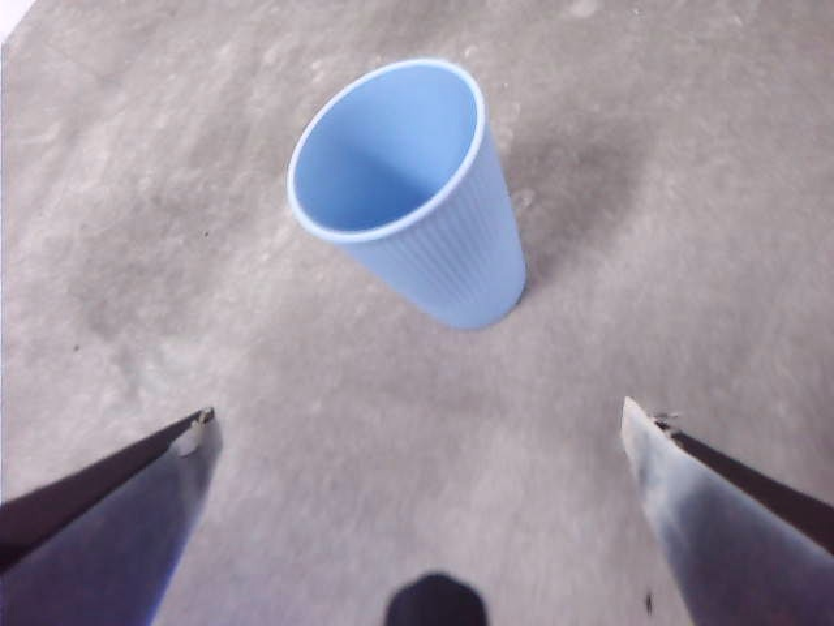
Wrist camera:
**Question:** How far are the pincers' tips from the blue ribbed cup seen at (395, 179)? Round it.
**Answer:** I'd put it at 7 inches.

